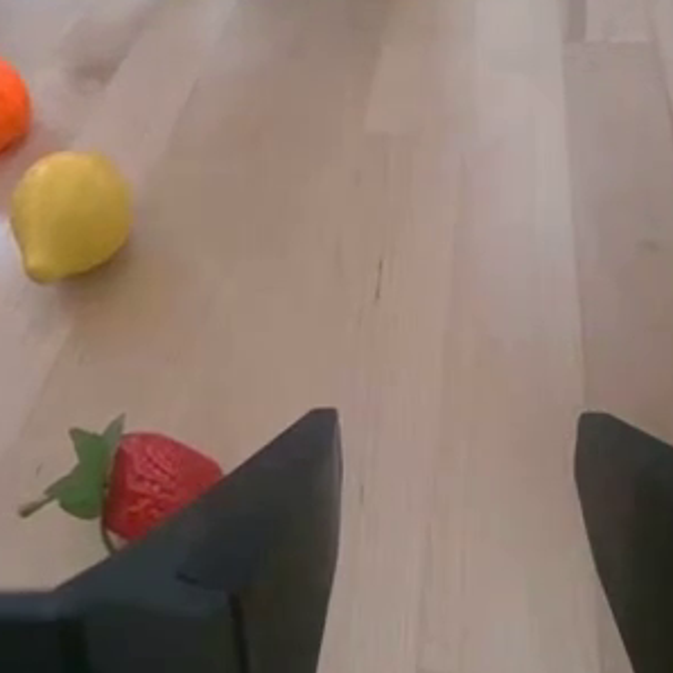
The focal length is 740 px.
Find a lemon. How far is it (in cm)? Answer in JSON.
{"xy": [73, 193], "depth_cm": 27.3}
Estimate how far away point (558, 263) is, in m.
0.285
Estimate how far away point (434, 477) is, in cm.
22.9
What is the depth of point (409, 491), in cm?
22.7
